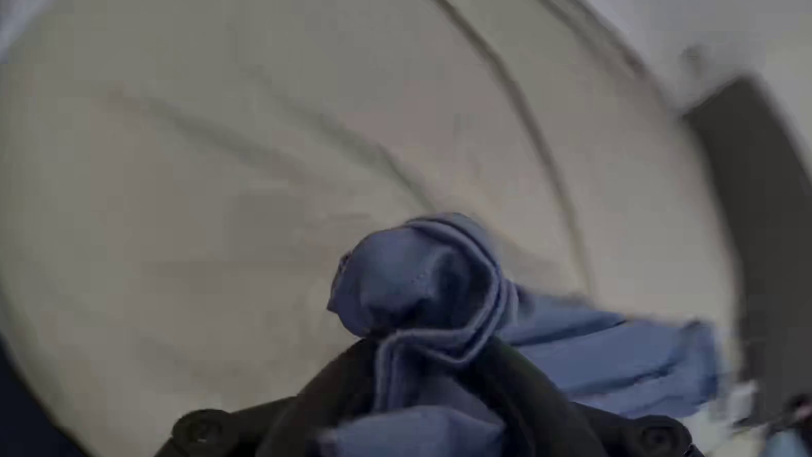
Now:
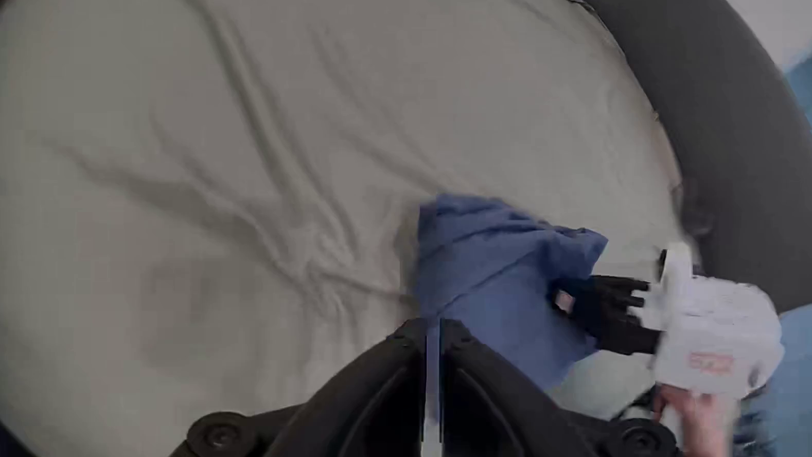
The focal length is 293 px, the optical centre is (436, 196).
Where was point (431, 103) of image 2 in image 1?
[634, 222]
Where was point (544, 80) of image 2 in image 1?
[678, 206]
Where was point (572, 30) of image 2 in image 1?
[687, 153]
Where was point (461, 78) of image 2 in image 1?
[644, 203]
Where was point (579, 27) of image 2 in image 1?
[689, 149]
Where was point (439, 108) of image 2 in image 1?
[638, 227]
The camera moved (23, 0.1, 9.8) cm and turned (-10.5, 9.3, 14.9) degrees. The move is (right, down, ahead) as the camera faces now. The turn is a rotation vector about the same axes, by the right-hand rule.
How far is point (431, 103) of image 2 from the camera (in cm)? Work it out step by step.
In image 1: (634, 222)
Lens distortion: too large to triangulate
Depth ≈ 31.3 cm
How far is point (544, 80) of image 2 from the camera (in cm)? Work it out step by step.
In image 1: (678, 206)
Lens distortion: too large to triangulate
Depth ≈ 45.7 cm
